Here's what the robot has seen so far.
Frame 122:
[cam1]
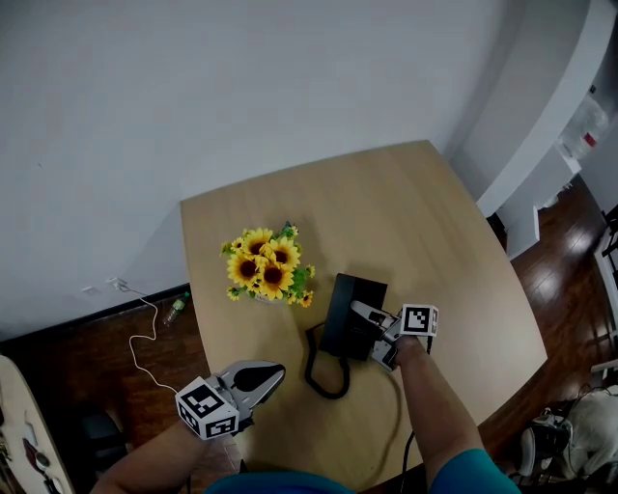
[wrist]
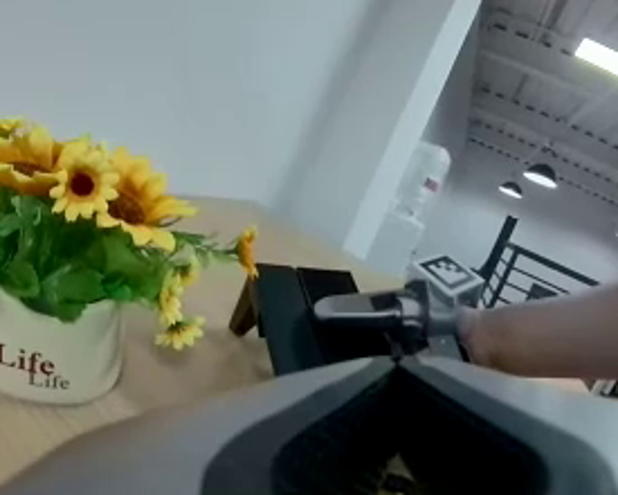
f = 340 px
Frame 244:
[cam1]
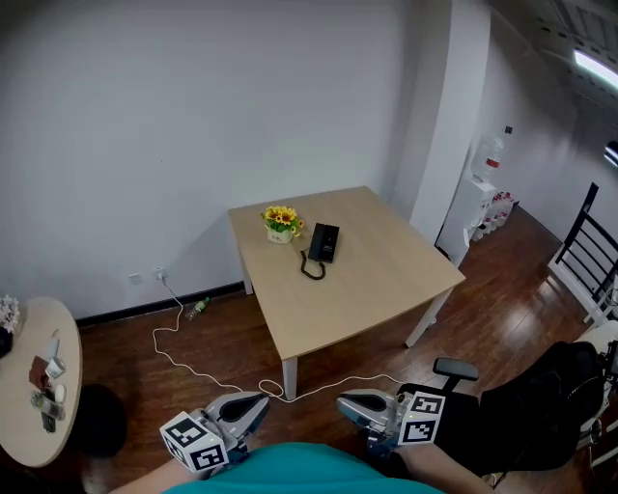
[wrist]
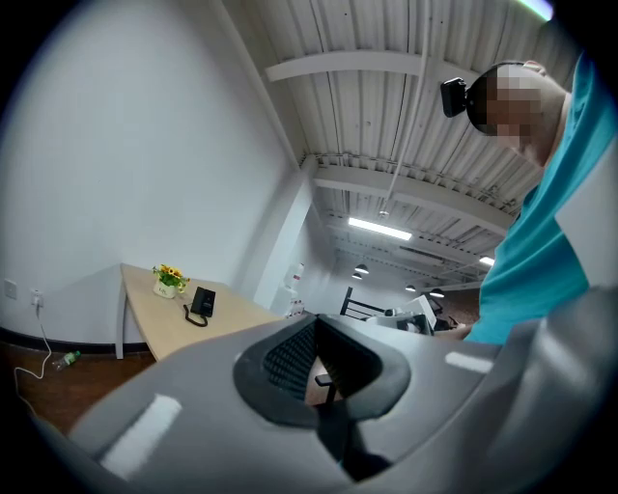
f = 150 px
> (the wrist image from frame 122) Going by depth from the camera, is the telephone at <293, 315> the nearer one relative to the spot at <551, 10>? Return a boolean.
True
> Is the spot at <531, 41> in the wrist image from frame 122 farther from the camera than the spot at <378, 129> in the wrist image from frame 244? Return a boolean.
True
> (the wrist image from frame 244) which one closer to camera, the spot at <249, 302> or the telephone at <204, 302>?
The telephone at <204, 302>.
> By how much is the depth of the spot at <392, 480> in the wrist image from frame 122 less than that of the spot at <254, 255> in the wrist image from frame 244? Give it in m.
1.41 m.
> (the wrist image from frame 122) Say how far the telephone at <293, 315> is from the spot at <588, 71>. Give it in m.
3.38 m.
